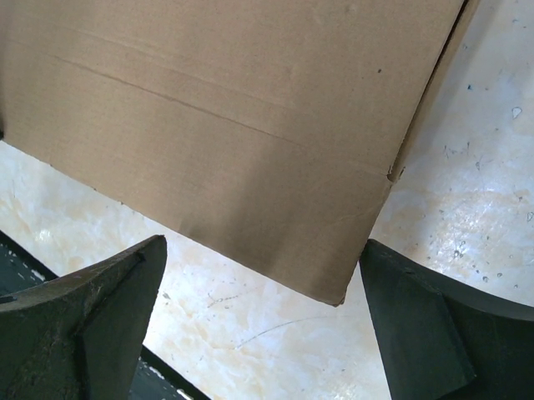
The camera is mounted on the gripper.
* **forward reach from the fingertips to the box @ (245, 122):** 1.4 inches
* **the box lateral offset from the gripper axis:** Left by 0.2 inches
